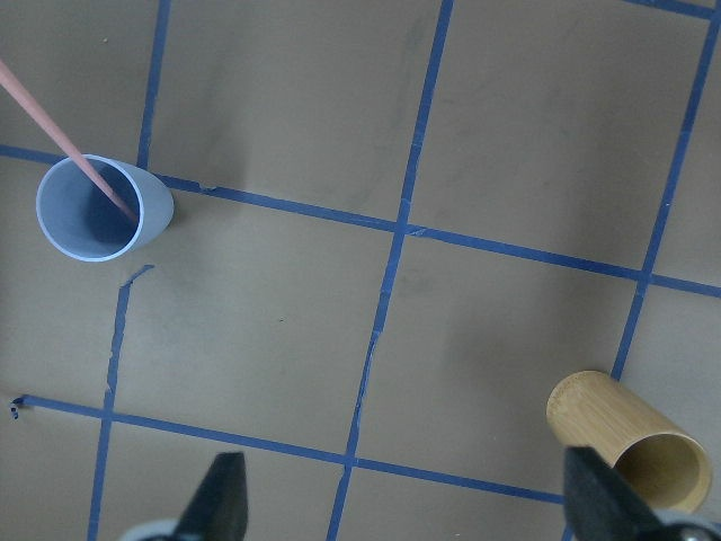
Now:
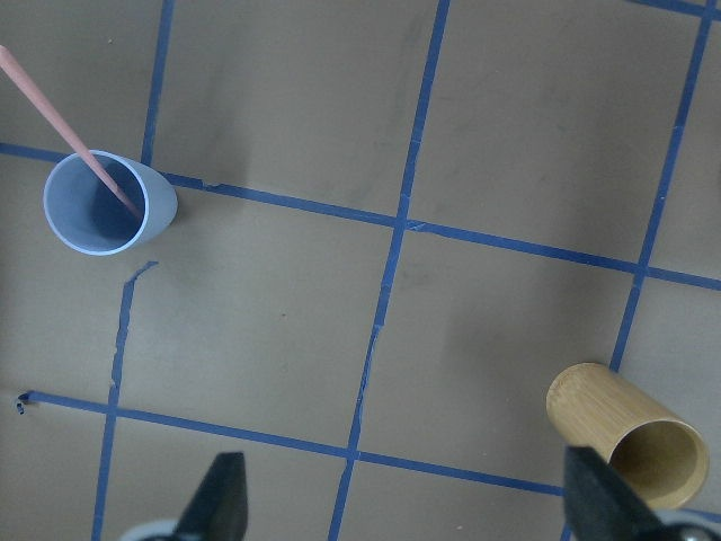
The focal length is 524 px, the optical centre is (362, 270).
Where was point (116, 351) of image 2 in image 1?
[112, 355]
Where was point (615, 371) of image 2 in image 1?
[617, 380]
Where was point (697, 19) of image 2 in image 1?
[706, 22]
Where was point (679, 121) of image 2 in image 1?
[686, 126]
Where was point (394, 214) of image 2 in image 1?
[395, 219]
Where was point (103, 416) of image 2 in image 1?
[98, 421]
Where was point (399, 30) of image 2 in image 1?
[401, 32]
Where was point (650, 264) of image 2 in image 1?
[654, 271]
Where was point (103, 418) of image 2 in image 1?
[98, 423]
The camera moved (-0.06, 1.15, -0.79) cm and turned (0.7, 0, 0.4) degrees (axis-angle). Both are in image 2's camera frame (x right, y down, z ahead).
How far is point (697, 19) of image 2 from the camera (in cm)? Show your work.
Same point in image 1: (706, 22)
Lens distortion: small
Corrected for the turn = (706, 22) rotated by (-0.7, 0, -0.4) degrees = (702, 27)
Shift in y = 27 - 19 = 8 px, too small to triangulate
Estimated depth ≈ 46.8 cm
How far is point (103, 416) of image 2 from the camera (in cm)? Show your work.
Same point in image 1: (98, 421)
Lens distortion: small
Corrected for the turn = (98, 421) rotated by (-0.7, 0, -0.4) degrees = (98, 430)
Shift in y = 430 - 416 = 14 px
Pixels from centre = 430 - 270 = 160 px
Depth = (focal length * move down - pixels from centre * move ahead) / shift = (524 * 1.15 - 160 * (-0.79)) / 14 = (602.6 - (-126.4)) / 14 = 729 / 14 = 52.1 cm
